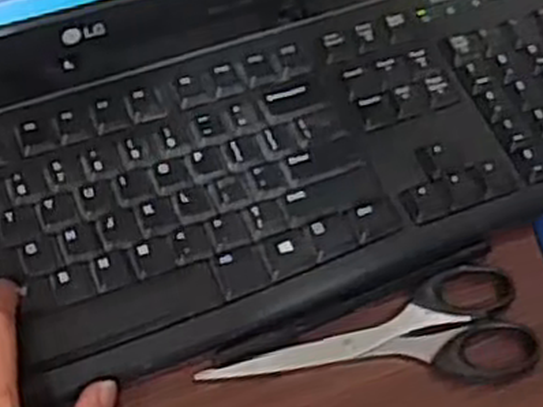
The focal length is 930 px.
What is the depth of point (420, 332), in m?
0.416
